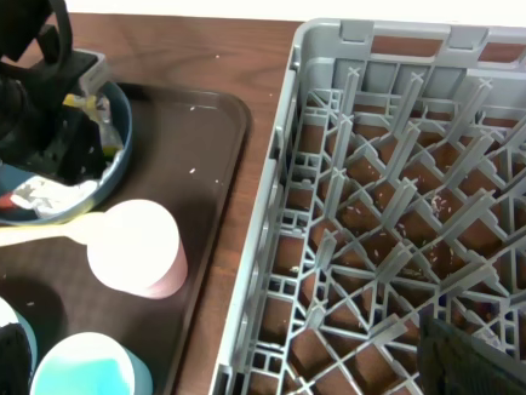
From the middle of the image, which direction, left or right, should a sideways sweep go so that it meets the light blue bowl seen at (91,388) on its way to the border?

Left

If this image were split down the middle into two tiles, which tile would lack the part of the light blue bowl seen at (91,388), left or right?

Right

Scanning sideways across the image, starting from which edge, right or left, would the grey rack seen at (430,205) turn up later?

Left

